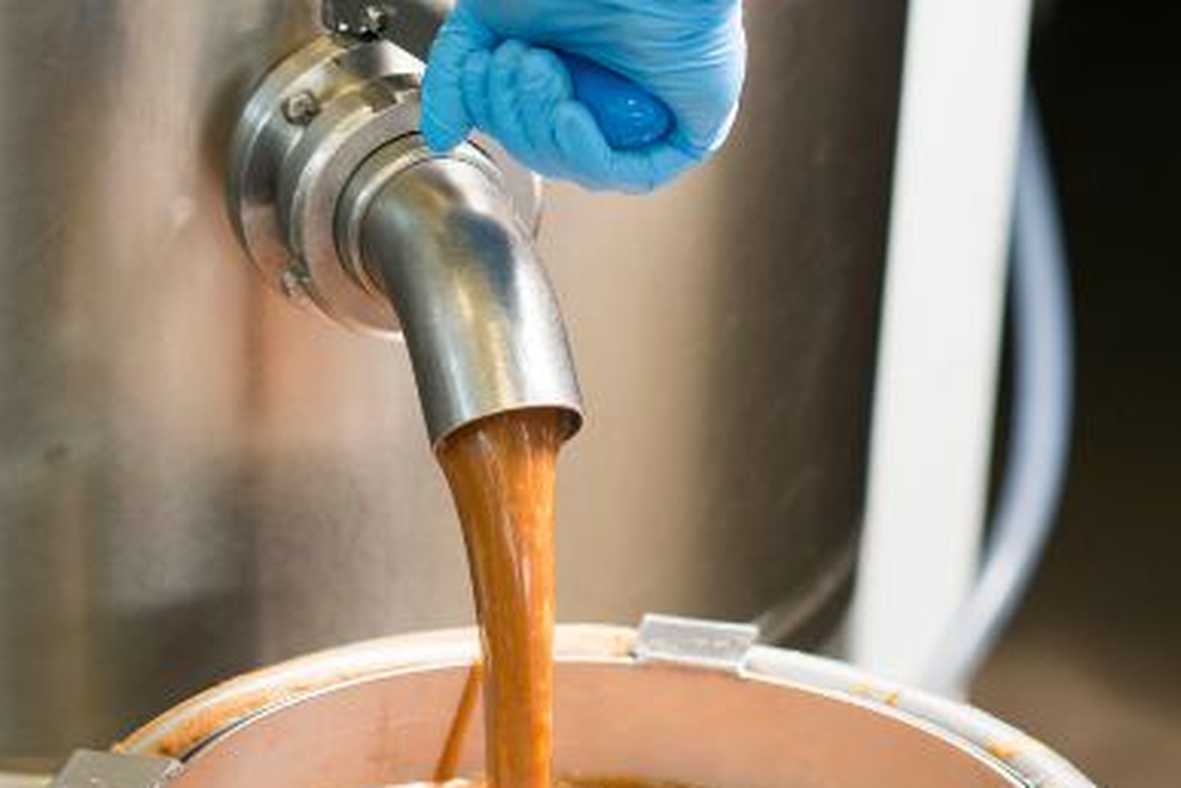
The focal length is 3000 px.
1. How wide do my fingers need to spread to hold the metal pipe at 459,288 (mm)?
52 mm
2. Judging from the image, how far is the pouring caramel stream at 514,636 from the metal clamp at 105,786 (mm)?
150 mm
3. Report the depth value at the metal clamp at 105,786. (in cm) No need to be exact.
103 cm
